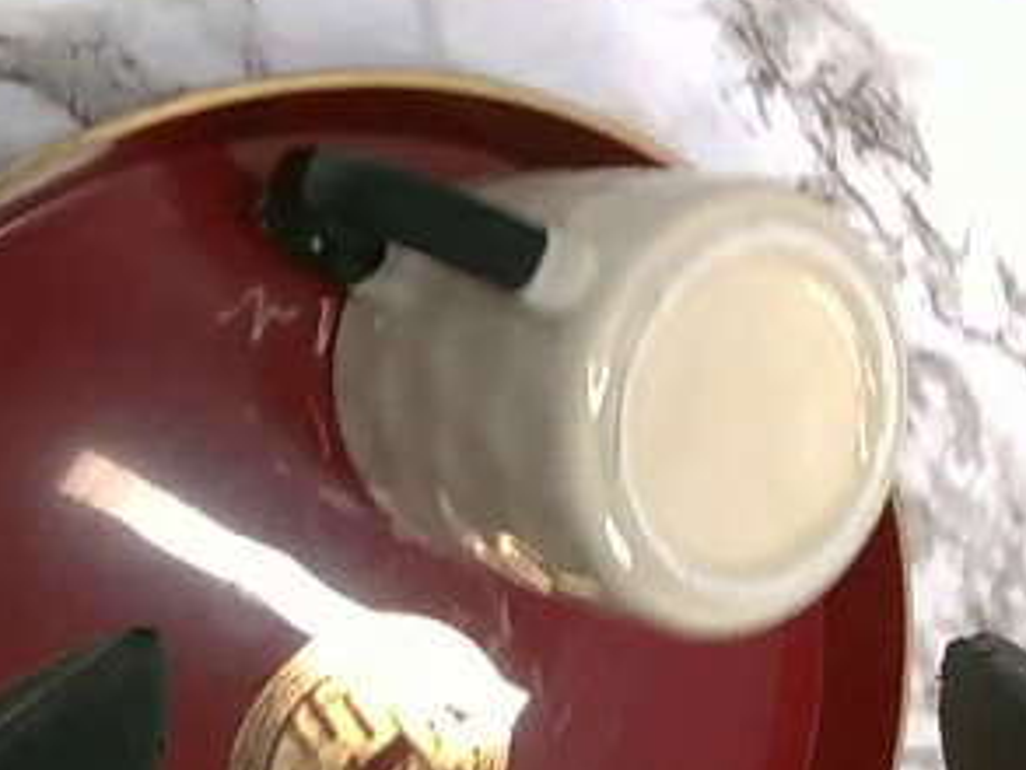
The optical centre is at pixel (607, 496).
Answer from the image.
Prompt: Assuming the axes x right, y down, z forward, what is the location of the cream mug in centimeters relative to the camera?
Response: (0.2, -1.9, 22.6)

